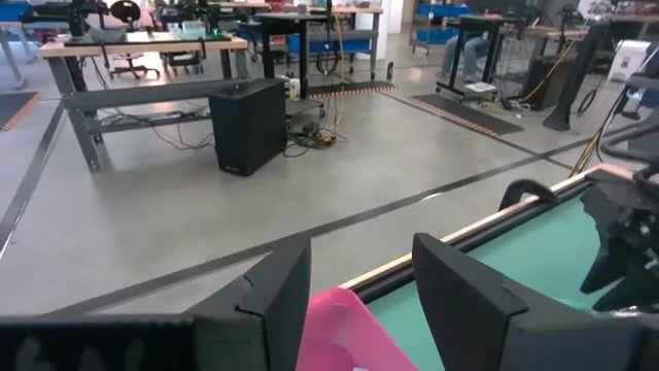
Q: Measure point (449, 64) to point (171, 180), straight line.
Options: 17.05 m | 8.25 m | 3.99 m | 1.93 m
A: 3.99 m
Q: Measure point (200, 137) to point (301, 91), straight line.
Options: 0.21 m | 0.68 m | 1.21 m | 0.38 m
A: 1.21 m
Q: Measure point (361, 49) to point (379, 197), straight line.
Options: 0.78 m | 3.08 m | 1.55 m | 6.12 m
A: 3.08 m
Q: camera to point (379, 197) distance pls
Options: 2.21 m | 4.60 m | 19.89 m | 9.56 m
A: 2.21 m
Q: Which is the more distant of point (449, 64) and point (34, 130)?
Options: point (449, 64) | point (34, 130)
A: point (449, 64)
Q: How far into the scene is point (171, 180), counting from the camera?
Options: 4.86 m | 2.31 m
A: 2.31 m
